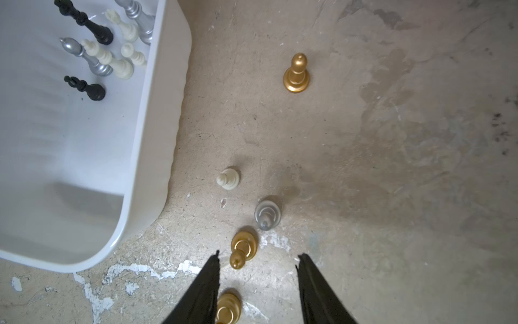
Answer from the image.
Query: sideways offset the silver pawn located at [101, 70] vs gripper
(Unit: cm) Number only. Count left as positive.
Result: 17.2
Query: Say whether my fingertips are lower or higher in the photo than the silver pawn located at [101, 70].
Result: lower
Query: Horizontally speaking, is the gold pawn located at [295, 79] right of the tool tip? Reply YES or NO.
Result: YES
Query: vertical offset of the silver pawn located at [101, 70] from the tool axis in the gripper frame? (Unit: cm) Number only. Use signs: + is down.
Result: -8.2
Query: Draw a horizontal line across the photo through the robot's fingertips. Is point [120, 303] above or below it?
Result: below
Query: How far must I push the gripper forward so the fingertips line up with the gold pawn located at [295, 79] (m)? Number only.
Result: 0.122
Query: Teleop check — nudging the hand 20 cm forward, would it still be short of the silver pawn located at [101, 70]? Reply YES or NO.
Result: NO
